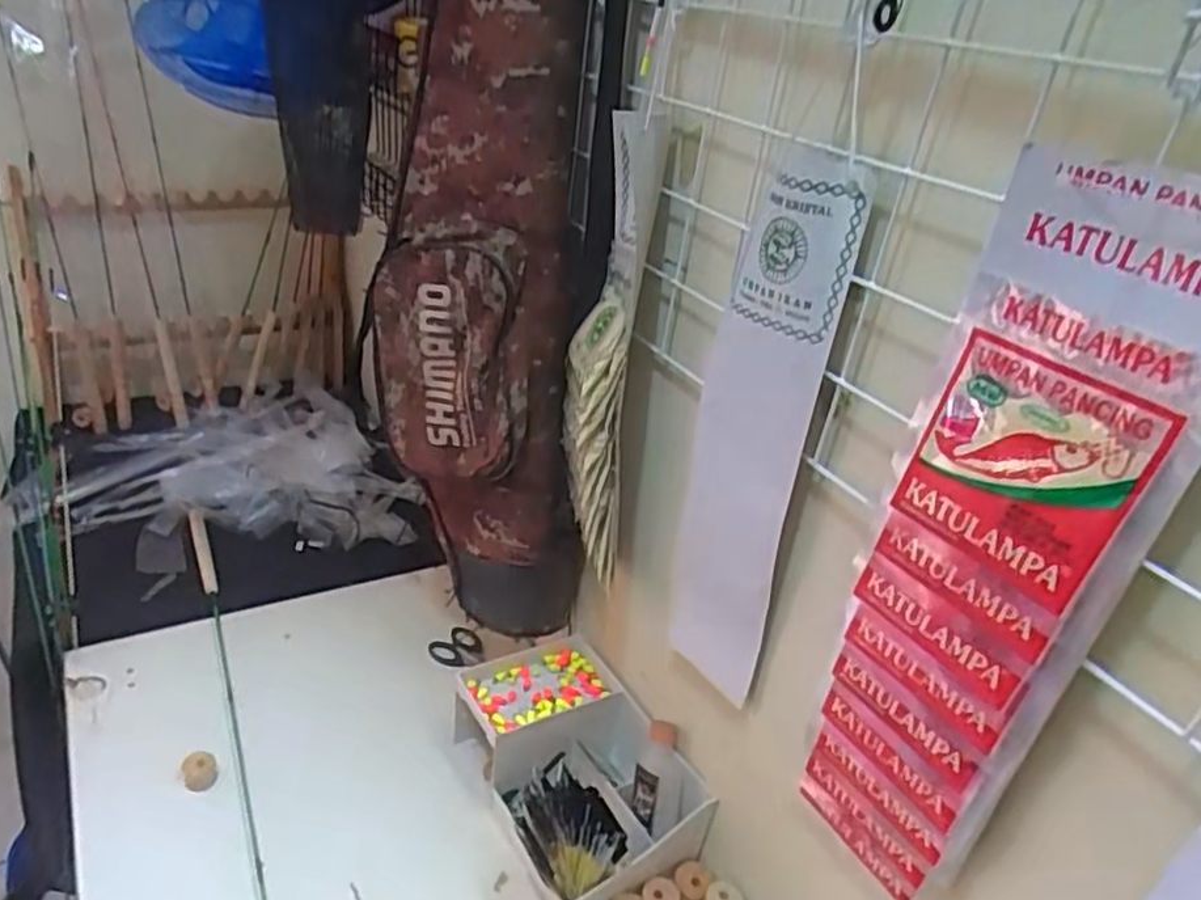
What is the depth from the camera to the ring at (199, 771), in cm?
83.0
